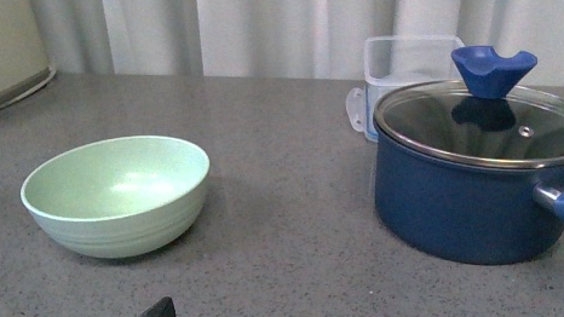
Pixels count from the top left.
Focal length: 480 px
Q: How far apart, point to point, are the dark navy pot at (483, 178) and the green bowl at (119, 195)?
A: Around 306 millimeters.
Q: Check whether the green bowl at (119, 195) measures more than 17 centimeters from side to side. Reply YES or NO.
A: NO.
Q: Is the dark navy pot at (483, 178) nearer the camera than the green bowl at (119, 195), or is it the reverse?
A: The dark navy pot.
